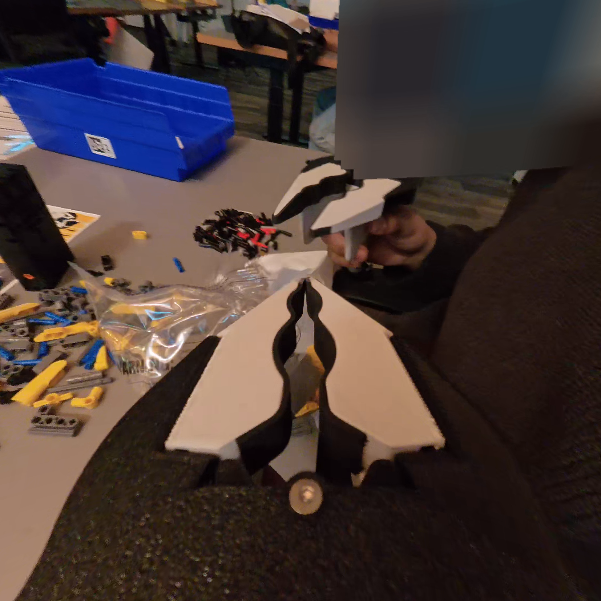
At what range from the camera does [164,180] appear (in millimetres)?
503

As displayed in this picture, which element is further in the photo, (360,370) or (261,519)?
(360,370)

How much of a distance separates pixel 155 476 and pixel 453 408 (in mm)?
68

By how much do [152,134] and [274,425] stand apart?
51.8 cm

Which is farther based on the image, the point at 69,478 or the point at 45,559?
the point at 69,478

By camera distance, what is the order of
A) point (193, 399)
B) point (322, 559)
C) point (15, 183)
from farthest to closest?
point (15, 183), point (193, 399), point (322, 559)

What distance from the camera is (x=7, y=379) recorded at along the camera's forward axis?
0.233 metres

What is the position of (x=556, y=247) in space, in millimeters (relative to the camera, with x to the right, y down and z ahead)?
(183, -37, 206)

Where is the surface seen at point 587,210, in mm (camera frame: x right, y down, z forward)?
(195, -61, 196)

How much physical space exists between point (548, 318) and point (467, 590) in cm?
20.5

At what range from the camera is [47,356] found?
0.819 ft

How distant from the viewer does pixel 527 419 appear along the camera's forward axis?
0.171 m

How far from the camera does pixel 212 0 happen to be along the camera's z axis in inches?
151.25

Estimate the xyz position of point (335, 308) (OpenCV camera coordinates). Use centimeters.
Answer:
(1.3, 0.3, 11.0)

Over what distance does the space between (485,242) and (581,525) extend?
237 mm

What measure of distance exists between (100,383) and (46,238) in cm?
16.5

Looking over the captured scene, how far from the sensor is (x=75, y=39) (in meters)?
1.802

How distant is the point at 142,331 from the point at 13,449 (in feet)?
0.526

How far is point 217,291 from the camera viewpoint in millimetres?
208

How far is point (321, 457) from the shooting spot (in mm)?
224

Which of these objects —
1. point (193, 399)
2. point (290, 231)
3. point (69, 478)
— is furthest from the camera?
point (290, 231)

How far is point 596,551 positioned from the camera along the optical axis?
12.7 centimetres

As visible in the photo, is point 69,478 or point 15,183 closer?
point 69,478
